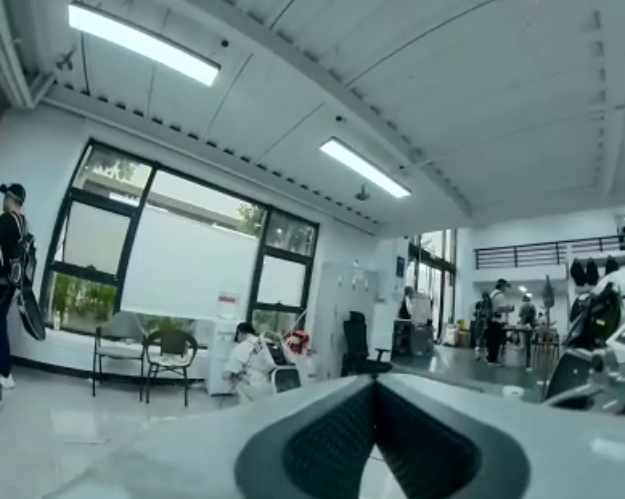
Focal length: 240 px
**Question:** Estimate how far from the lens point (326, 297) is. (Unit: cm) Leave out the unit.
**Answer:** 344

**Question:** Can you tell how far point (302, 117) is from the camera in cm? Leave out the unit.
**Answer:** 216

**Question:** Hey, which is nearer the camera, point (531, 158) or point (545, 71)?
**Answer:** point (545, 71)

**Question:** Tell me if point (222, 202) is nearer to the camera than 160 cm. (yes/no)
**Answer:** no

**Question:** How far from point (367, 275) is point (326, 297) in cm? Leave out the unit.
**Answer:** 74

